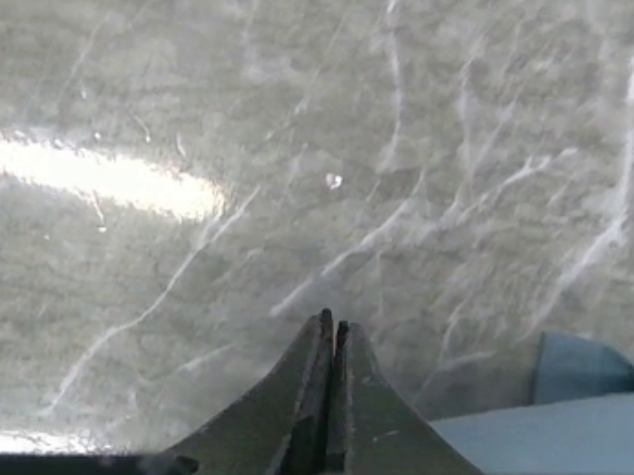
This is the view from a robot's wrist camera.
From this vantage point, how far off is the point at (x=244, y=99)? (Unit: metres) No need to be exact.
0.32m or so.
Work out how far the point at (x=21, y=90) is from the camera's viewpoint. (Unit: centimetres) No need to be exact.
Looks like 31cm.
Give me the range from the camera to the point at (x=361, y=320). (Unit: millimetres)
It's roughly 332mm from the lens.
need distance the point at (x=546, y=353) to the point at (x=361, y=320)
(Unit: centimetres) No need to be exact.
Somewhere around 9cm.
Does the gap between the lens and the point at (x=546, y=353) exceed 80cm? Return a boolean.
false
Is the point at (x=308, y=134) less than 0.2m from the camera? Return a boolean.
false
